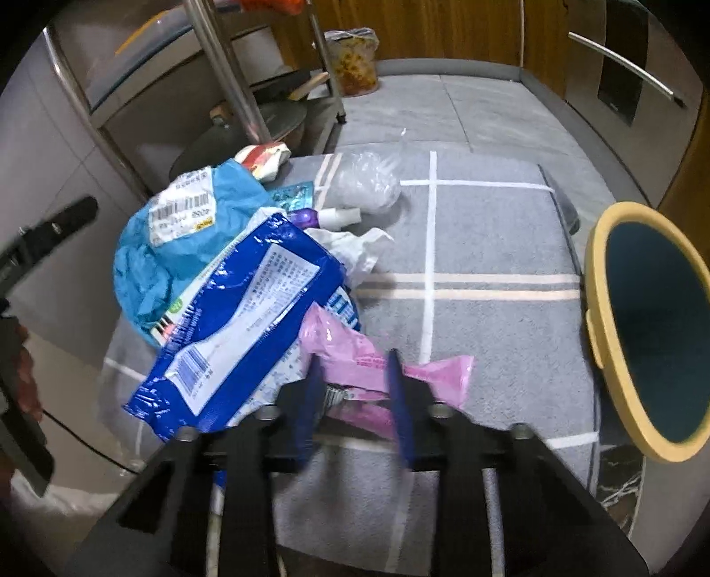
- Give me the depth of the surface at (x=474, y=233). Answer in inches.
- Roughly 9 inches.
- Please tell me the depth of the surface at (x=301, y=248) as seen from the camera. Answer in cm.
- Approximately 17 centimeters.
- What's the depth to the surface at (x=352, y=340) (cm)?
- Around 14 centimeters.
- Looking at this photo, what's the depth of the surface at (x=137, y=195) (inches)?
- Looks like 17 inches.
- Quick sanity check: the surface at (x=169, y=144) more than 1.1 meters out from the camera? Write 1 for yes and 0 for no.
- 0
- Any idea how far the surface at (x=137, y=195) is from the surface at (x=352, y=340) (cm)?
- roughly 63 centimeters
